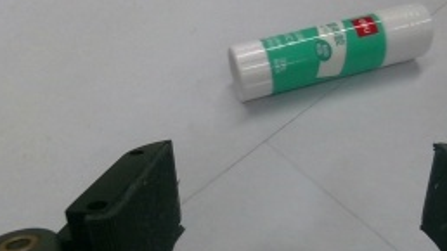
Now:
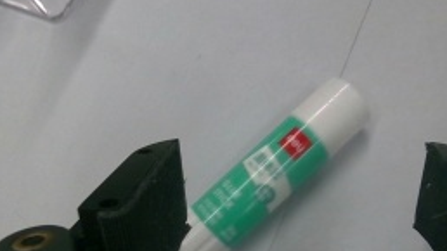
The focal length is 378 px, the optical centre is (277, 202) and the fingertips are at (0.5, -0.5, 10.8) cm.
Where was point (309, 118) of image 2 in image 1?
[383, 16]
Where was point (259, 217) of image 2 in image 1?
[308, 71]
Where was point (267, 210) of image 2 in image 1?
[317, 70]
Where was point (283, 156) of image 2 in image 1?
[351, 32]
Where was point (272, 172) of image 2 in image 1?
[338, 37]
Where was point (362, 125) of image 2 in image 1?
[418, 55]
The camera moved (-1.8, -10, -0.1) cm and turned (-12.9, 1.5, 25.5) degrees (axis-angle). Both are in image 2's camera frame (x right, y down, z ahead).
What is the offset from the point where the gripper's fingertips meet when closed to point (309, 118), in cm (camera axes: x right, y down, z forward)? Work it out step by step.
In image 1: (383, 16)
Lens distortion: small
Without the rotation = (383, 16) rotated by (12.9, -1.5, -25.5) degrees = (264, -134)
Parallax in y = -134 − 118 = -252 px
Pixels from centre = -134 − 202 = -336 px
Depth = (focal length × move down − pixels from centre × move ahead) ÷ parallax = (378 × (-10) − (-336) × (-0.1)) ÷ (-252) = (-3780 − 33.6) ÷ (-252) = -3813.6 ÷ (-252) = 15.1 cm
Right of the camera = (x − centre x) × depth ÷ focal length = (309 − 277) × 15.1 ÷ 378 = 1.3 cm
Down from the camera = (y − centre y) × depth ÷ focal length = (118 − 202) × 15.1 ÷ 378 = -3.4 cm
Offset = (right, down, depth) − fingertips = (1.3, -3.4, 15.1) − (0.5, -0.5, 10.8) = (0.8, -2.9, 4.3) cm
Between the fingers? no
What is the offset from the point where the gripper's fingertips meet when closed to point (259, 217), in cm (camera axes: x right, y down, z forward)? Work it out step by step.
In image 1: (308, 71)
Lens distortion: small
Without the rotation = (308, 71) rotated by (12.9, -1.5, -25.5) degrees = (215, -30)
Parallax in y = -30 − 217 = -247 px
Pixels from centre = -30 − 202 = -232 px
Depth = (focal length × move down − pixels from centre × move ahead) ÷ parallax = (378 × (-10) − (-232) × (-0.1)) ÷ (-247) = (-3780 − 23.2) ÷ (-247) = -3803.2 ÷ (-247) = 15.4 cm
Right of the camera = (x − centre x) × depth ÷ focal length = (259 − 277) × 15.4 ÷ 378 = -0.7 cm
Down from the camera = (y − centre y) × depth ÷ focal length = (217 − 202) × 15.4 ÷ 378 = 0.6 cm
Offset = (right, down, depth) − fingertips = (-0.7, 0.6, 15.4) − (0.5, -0.5, 10.8) = (-1.2, 1.1, 4.6) cm
Between the fingers? no
